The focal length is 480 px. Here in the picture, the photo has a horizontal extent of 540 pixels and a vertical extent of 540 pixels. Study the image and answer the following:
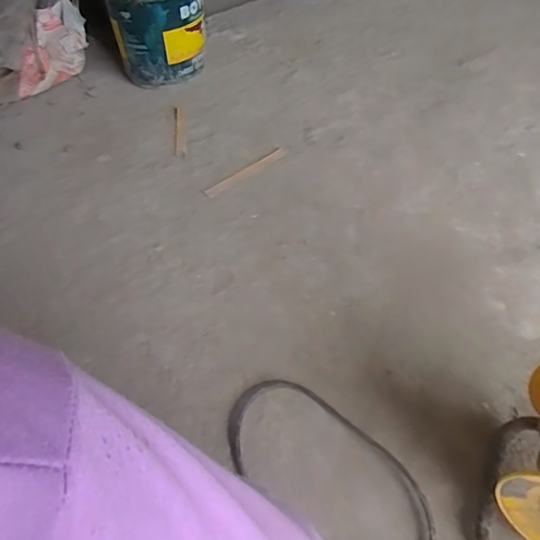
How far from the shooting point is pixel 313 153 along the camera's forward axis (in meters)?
1.214

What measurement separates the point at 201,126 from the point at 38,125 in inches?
21.29

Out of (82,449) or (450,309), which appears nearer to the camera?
(82,449)

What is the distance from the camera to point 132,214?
42.48 inches

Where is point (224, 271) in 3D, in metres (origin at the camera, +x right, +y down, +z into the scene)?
(-0.091, 0.001, 0.954)

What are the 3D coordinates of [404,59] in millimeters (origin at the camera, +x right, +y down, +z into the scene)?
(414, -649, 1448)

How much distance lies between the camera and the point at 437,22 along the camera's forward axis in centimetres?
168.5

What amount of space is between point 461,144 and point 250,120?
1.784 feet

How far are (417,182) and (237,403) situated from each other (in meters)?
0.629

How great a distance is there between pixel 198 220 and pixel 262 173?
0.201 meters

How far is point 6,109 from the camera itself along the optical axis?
1453 millimetres

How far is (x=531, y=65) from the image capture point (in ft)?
4.730

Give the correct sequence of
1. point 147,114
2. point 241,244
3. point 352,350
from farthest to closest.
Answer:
point 147,114 → point 241,244 → point 352,350

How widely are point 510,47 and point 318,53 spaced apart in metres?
0.625

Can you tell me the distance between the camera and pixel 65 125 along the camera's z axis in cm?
141.3

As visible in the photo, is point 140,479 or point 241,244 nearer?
point 140,479

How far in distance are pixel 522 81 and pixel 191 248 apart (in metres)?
1.095

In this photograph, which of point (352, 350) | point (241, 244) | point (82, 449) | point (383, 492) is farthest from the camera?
point (241, 244)

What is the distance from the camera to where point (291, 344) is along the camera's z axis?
0.866 metres

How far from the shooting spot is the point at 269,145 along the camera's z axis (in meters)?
1.215

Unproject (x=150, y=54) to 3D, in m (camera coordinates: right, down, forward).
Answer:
(-0.366, -0.658, 1.403)

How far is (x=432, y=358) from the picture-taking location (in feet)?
2.726
